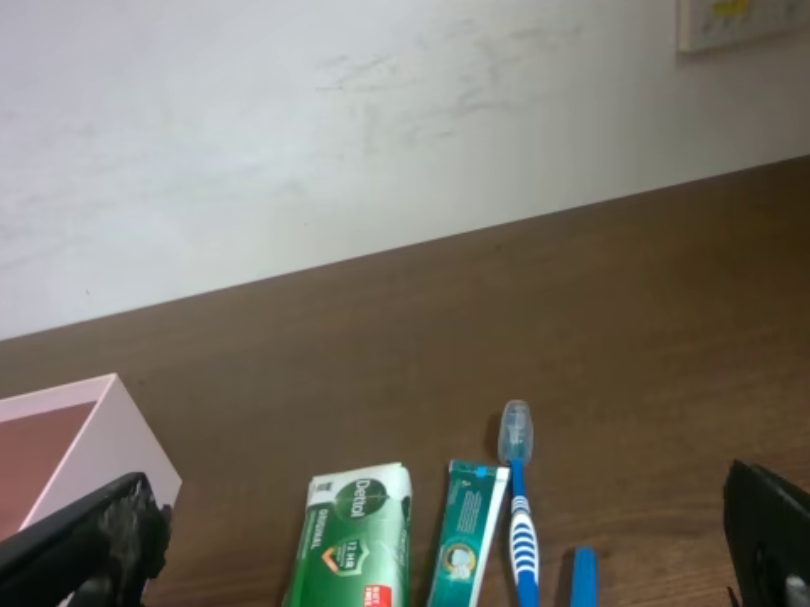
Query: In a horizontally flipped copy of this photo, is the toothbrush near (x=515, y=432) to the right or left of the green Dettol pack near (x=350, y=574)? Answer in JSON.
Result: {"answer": "left"}
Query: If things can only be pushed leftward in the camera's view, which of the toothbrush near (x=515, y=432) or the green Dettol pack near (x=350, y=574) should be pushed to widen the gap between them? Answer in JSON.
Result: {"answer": "the green Dettol pack"}
